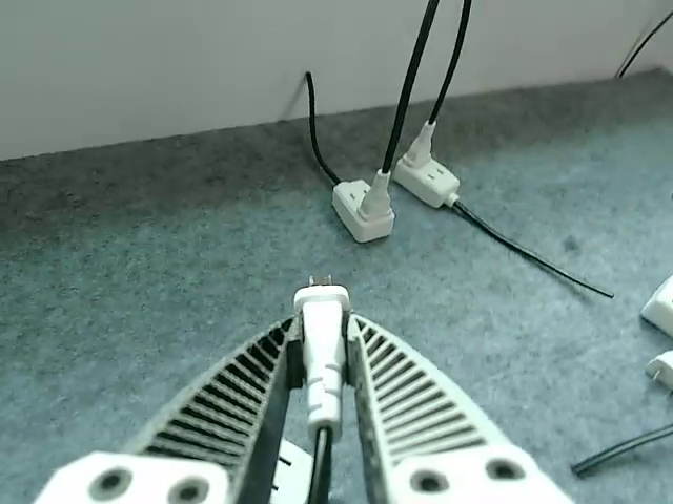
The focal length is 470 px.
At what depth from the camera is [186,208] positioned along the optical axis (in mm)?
359

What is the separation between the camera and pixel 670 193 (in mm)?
427

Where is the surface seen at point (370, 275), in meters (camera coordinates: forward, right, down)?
(0.328, 0.024, 0.015)

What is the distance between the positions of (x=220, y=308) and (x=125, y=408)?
0.077 m

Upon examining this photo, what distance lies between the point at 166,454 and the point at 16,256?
0.974 feet

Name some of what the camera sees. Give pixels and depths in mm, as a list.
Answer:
- white two-prong plug (323,352): 123 mm
- wall (210,63): 388 mm

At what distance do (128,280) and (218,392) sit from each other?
9.38 inches

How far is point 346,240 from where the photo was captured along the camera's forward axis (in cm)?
35.0

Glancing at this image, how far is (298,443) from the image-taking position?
0.246 m

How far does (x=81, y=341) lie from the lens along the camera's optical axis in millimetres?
276

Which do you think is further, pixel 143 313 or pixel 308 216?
pixel 308 216

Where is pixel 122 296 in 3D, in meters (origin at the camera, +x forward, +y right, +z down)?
(0.299, -0.134, 0.027)

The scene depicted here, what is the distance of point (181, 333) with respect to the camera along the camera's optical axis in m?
0.285

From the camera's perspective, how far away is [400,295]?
1.046ft

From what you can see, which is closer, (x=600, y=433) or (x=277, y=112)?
(x=600, y=433)

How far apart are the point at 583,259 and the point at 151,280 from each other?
309 millimetres

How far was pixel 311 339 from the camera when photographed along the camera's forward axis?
126mm

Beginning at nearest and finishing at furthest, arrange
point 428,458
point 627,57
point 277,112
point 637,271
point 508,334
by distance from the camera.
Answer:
point 428,458 → point 508,334 → point 637,271 → point 277,112 → point 627,57
